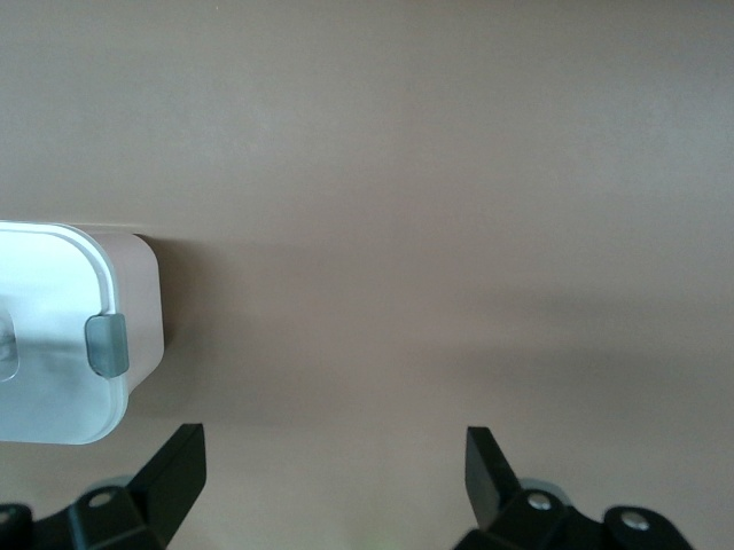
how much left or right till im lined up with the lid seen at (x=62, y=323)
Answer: Around 29.3 cm left.
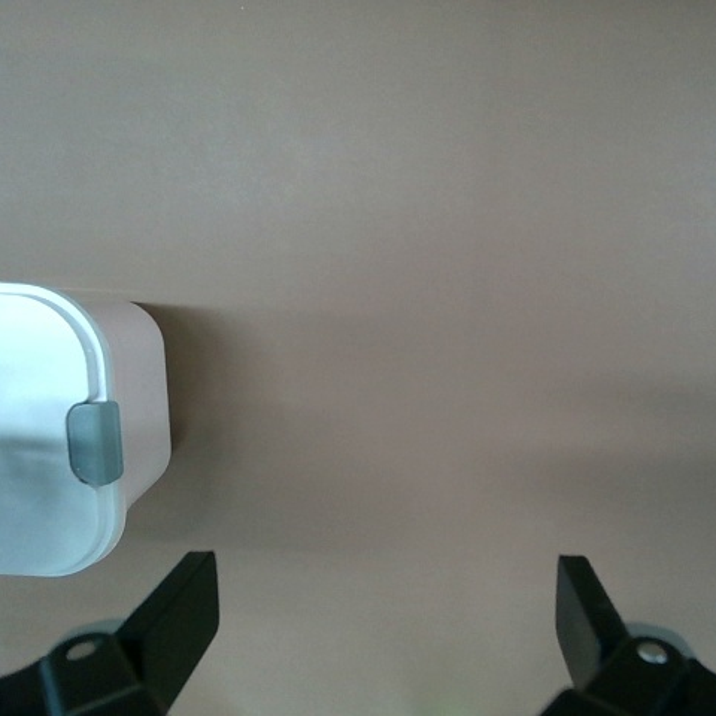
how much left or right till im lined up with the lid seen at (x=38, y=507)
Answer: Around 29.8 cm left.
